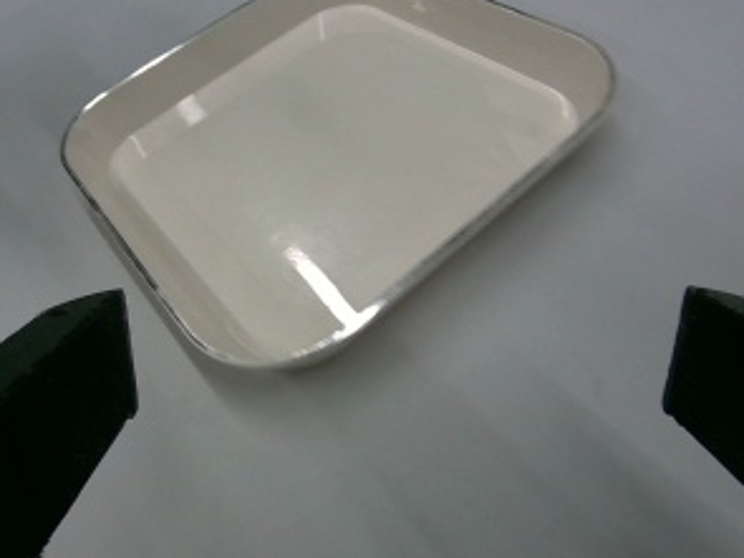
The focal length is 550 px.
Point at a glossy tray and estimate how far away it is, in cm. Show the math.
Pixel: (308, 150)
Edge pixels: (145, 277), (507, 8)
Size in the image = √((507 − 145)² + (277 − 8)²) = 451 px
True size ≈ 15.1 cm
Distance from the camera = focal length × true size / size in the image = 550 × 15.1 / 451 = 18.4 cm
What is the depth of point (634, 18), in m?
0.201
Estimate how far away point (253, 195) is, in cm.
18.5
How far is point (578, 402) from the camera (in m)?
0.127
